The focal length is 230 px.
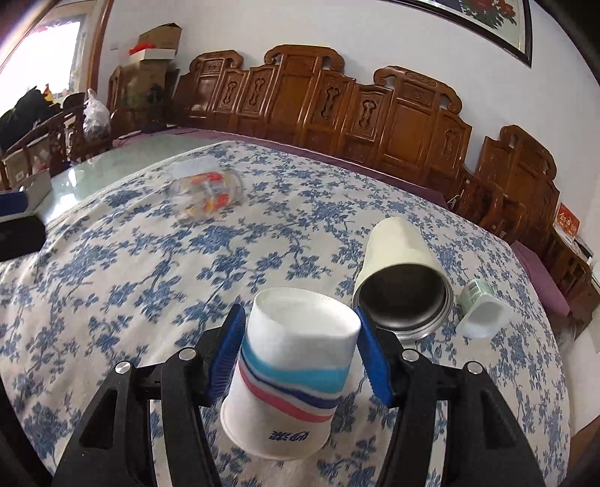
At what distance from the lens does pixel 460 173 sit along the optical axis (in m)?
0.939

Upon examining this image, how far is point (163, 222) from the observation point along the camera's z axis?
0.943 feet

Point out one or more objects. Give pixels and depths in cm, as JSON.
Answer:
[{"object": "white paper cup", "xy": [288, 378], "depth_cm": 8.7}, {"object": "small white bottle", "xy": [482, 310], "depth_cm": 19.9}, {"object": "cream steel-lined tumbler", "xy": [401, 277], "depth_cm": 20.3}]

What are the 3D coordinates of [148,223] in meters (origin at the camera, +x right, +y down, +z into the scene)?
(-0.216, -0.042, 0.280)

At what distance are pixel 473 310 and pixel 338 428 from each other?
0.196 metres

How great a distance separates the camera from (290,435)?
86mm

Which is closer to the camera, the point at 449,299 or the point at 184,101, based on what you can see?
the point at 449,299

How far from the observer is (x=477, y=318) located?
0.204m

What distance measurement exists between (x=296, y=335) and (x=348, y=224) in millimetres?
304

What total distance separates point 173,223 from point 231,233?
0.301ft

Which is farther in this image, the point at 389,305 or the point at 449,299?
the point at 389,305

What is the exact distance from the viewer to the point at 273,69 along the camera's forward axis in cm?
111.6

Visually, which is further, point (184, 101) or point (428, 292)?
point (184, 101)

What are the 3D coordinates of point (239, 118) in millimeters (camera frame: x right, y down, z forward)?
(-393, -886, 1305)

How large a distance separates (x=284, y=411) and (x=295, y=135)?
1378mm

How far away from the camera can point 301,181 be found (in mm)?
485

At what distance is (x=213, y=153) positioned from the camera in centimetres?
54.3

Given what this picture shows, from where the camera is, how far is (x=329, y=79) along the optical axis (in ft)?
3.463
